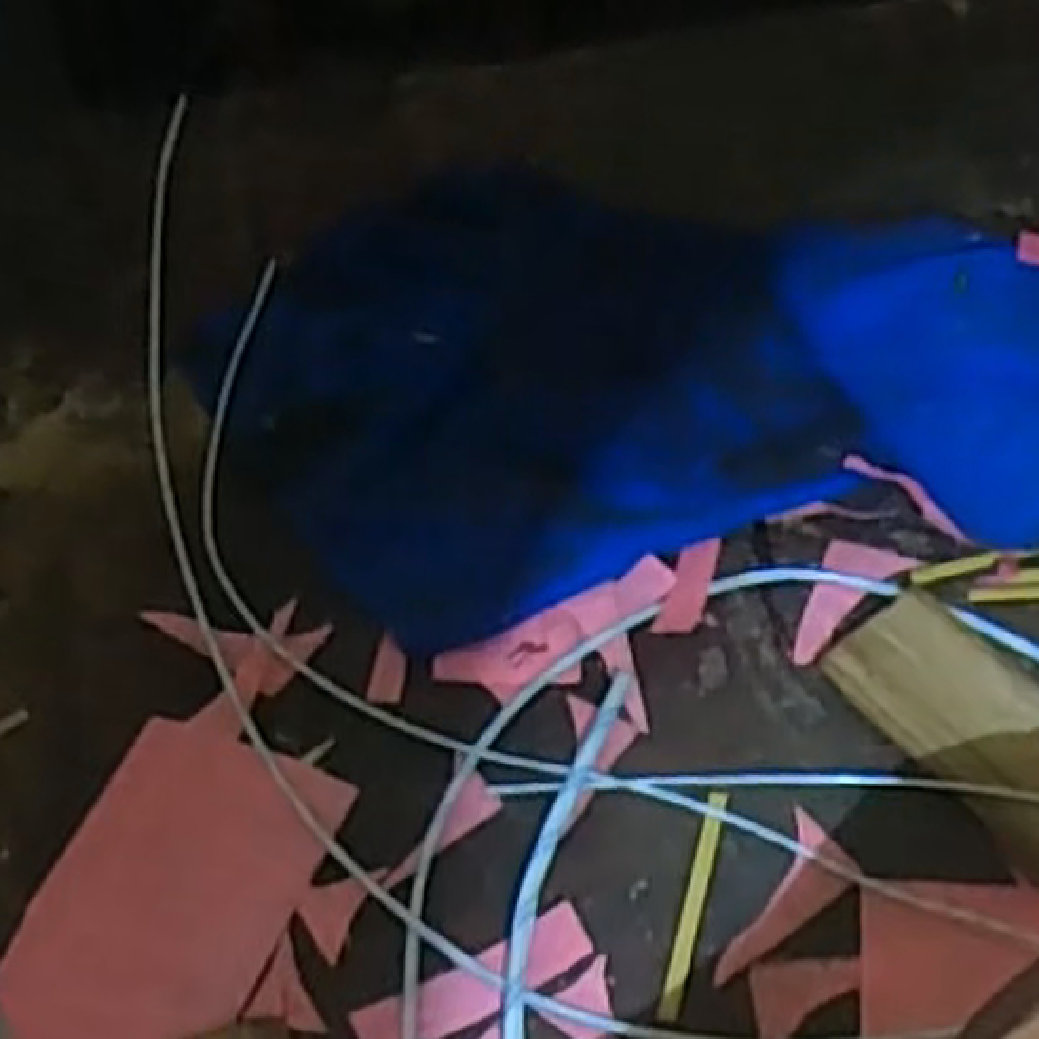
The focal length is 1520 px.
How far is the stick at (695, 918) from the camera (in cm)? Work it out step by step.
Opposite edges: (720, 792), (665, 1022)
True span ~ 6.8 cm
Apparent span = sqrt((720 - 665)**2 + (1022 - 792)**2) = 236 px
Depth = focal length * true span / apparent span = 1520 * 6.8 / 236 = 43.8 cm
